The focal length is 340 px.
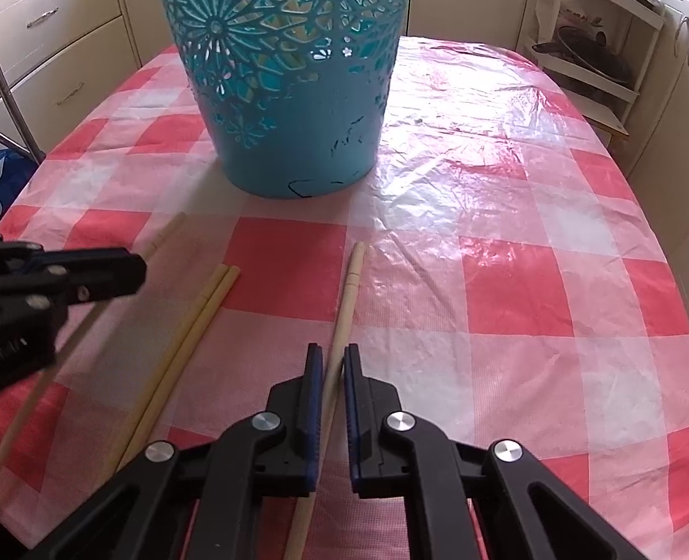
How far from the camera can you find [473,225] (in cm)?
17.2

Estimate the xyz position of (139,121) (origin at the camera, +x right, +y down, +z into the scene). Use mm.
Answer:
(-173, -134, 231)

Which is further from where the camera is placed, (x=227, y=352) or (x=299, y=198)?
(x=299, y=198)

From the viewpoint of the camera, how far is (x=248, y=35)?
0.099 meters

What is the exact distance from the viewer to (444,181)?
0.626 feet

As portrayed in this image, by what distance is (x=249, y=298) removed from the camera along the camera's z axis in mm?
146

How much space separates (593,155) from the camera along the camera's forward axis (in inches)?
8.56

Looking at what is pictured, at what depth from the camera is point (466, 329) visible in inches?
5.45

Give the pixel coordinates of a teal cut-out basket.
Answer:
(288, 66)

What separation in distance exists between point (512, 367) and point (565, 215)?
113 mm

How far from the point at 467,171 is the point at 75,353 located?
0.240 metres

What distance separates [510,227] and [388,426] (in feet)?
0.457

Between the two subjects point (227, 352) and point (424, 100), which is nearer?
point (227, 352)

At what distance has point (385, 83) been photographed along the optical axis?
150mm

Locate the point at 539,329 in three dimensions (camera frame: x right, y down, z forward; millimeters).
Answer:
(89, 23, 137)

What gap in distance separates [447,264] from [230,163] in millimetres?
124

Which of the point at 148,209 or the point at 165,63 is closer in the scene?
the point at 148,209

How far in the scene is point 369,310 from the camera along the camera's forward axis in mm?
144
